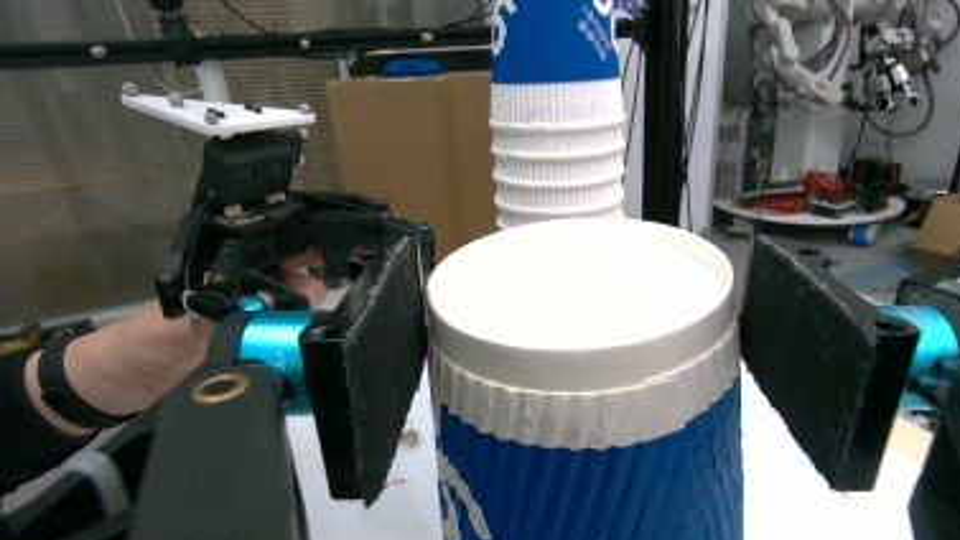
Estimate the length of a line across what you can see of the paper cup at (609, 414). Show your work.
Physical size: about 5.1 cm
Edge pixels: (437, 419), (737, 411)
Size in pixels = sqrt((737 - 437)^2 + (419 - 411)^2) = 300 px
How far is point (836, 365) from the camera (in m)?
0.077
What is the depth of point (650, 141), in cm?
144.8
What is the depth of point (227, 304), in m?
0.248
